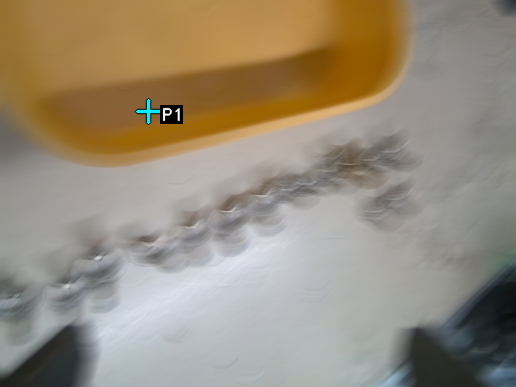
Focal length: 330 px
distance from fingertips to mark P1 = 15.4 cm
